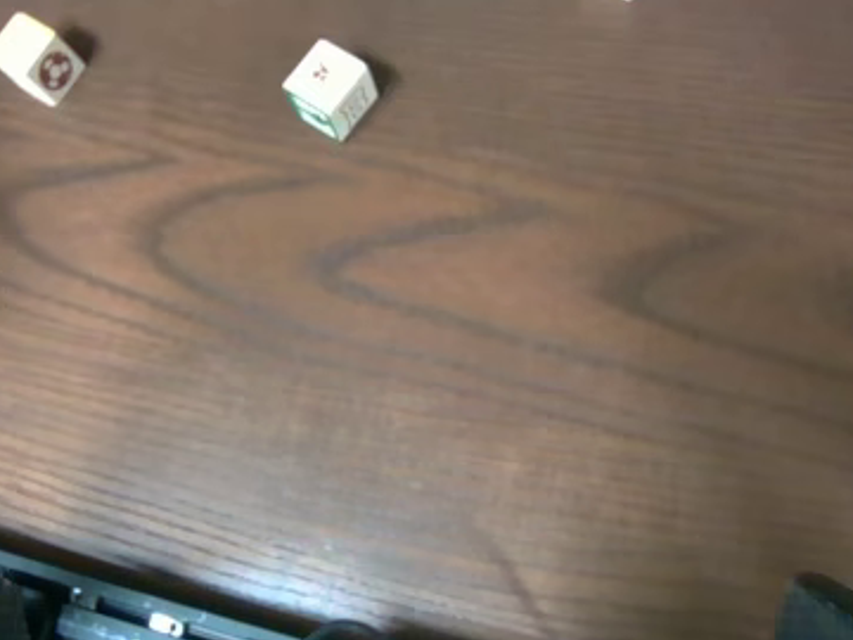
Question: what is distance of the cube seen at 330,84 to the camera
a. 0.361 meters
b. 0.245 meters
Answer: a

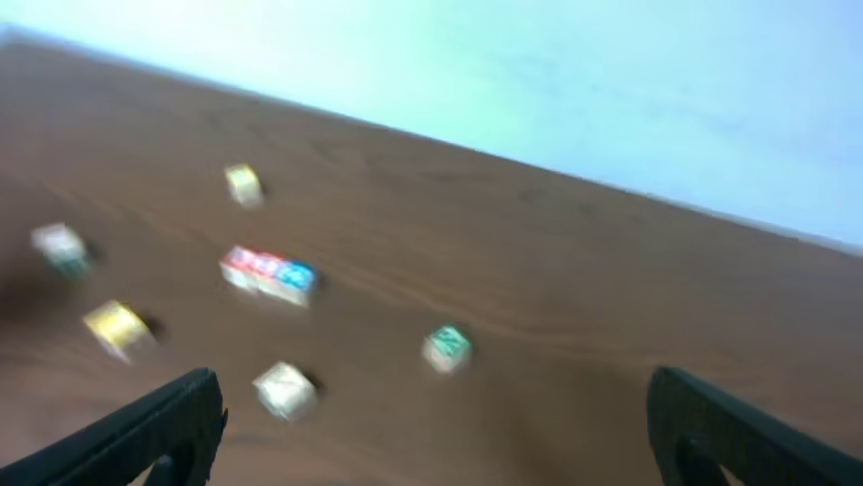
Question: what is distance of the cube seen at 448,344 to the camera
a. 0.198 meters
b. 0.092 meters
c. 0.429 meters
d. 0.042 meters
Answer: c

